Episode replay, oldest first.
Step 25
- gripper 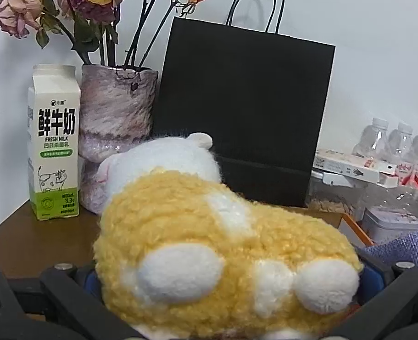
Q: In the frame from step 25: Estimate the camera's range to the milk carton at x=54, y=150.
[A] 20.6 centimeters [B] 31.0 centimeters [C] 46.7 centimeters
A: C
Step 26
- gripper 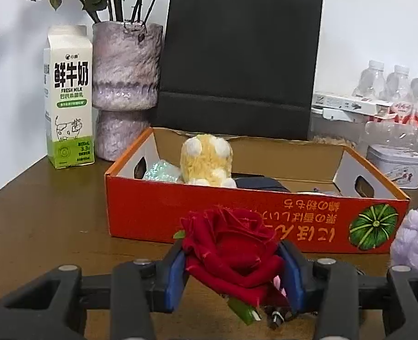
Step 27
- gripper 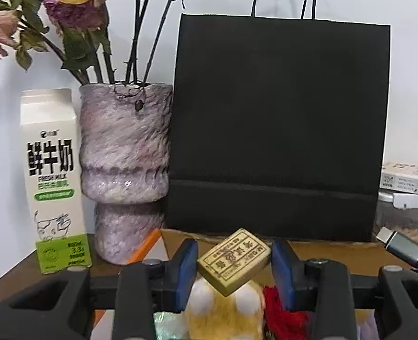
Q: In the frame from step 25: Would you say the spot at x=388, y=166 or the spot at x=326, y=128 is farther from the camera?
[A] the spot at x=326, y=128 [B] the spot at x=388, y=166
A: A
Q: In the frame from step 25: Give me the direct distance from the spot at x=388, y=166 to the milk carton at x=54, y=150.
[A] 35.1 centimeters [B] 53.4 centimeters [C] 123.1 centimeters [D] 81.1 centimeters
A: B
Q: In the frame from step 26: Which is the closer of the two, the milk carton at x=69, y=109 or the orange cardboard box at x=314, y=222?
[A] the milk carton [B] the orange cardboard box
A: B
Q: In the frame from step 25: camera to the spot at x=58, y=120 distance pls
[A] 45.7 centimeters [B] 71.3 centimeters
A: A
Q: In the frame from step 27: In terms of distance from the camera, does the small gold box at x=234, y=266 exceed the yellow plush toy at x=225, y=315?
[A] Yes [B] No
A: B
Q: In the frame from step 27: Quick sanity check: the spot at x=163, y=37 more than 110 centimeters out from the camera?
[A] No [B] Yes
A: A
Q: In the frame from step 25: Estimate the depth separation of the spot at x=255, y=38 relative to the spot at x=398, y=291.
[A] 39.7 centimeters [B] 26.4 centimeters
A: A
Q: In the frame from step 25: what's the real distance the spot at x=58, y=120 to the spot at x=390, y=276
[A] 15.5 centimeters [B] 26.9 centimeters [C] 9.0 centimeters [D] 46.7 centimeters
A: D
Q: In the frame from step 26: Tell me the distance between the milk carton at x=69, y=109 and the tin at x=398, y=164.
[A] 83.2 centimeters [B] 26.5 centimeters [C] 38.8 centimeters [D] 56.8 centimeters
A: D
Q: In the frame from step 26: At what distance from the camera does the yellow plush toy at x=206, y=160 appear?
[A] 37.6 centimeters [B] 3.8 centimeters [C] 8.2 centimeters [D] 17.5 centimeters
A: A
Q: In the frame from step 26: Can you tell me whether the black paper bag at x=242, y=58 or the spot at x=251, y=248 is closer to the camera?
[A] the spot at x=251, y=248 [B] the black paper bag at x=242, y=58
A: A
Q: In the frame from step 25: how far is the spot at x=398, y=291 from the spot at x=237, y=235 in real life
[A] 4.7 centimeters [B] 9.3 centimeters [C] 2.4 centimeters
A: A
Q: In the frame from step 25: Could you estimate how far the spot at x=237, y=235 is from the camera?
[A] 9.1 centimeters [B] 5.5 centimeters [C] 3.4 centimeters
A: A
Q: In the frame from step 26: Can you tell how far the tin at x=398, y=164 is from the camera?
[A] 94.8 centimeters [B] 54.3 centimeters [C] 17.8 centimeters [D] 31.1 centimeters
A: B
